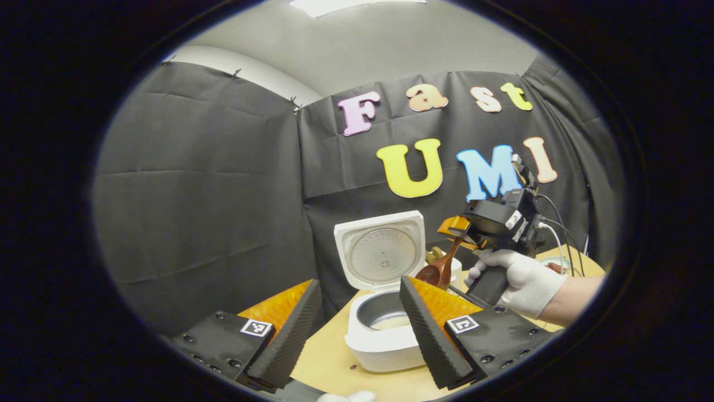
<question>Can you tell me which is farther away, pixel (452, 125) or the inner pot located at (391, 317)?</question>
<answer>pixel (452, 125)</answer>
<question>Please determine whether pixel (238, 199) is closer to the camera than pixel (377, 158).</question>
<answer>Yes</answer>
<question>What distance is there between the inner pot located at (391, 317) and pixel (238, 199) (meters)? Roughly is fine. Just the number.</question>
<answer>0.84</answer>
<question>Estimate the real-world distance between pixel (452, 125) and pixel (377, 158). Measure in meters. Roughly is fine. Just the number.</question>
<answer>0.51</answer>
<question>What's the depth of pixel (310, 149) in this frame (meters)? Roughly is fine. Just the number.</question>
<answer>1.16</answer>
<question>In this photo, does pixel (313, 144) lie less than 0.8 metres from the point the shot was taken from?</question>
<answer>No</answer>
